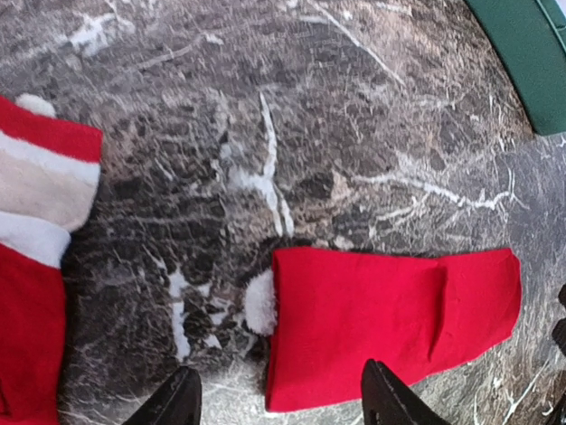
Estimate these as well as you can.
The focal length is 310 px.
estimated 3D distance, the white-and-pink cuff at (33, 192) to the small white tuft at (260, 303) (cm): 11
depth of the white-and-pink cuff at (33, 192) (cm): 10
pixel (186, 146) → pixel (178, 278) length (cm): 6
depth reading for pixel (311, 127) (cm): 16
